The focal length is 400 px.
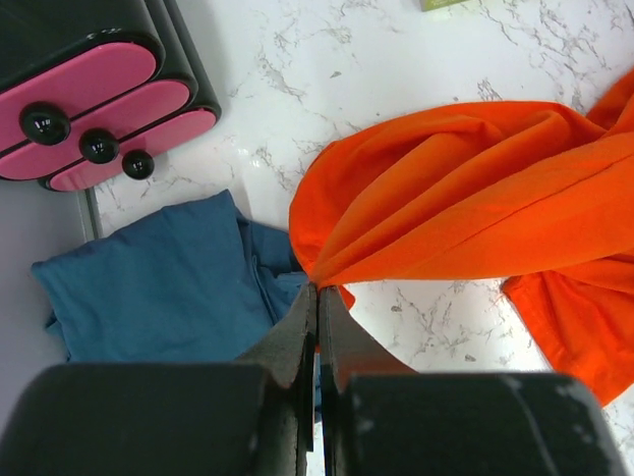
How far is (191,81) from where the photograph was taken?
338 millimetres

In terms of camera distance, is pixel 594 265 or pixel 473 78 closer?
pixel 594 265

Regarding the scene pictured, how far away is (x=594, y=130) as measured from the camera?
13.47 inches

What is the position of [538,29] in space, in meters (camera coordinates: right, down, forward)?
(0.224, -0.211, 0.396)

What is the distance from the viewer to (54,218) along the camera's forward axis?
43.5 cm

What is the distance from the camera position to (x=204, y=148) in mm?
430

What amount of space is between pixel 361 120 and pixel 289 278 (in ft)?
0.588

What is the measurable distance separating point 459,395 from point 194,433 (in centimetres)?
2.1

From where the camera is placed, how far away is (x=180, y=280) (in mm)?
394

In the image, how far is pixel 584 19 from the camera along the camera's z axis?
391 mm

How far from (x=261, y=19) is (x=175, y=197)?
0.213 m

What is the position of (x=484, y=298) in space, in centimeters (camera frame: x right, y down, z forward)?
(16.5, 5.9, 38.7)

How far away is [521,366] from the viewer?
37.9cm

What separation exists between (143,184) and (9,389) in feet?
0.732

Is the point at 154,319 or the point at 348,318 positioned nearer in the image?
the point at 348,318

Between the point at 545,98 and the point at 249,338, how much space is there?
373 millimetres

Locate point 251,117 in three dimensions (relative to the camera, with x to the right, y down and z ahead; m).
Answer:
(-0.069, -0.128, 0.426)

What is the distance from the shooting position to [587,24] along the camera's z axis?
390 millimetres

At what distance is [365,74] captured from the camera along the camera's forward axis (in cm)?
41.4

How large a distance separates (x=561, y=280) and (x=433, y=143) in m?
0.182

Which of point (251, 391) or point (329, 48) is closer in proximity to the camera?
point (251, 391)

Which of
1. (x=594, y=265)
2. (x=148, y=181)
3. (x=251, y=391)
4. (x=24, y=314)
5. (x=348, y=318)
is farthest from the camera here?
(x=148, y=181)

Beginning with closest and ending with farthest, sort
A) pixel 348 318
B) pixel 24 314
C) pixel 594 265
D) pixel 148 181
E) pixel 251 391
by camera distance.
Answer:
pixel 251 391 → pixel 348 318 → pixel 594 265 → pixel 24 314 → pixel 148 181
